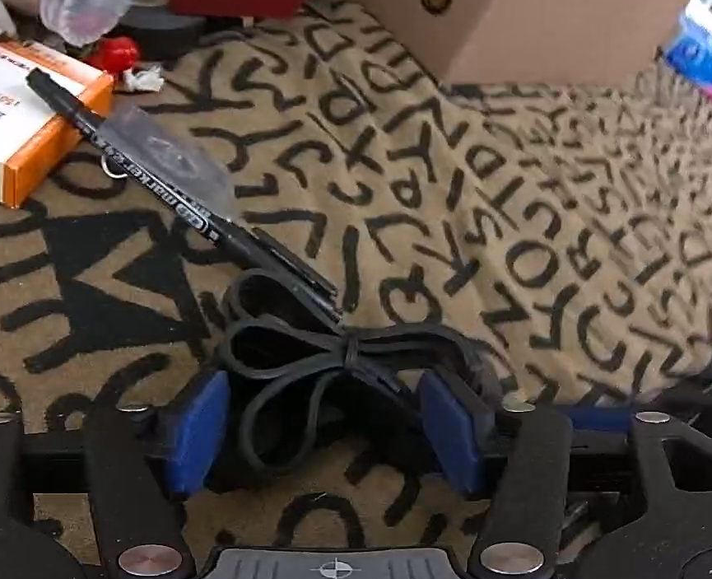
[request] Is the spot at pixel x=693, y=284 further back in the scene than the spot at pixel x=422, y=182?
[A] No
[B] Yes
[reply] [B]
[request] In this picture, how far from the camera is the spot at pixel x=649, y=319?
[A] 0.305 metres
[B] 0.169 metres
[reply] [A]
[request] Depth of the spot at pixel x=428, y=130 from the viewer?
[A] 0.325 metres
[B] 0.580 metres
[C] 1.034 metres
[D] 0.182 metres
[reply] [A]
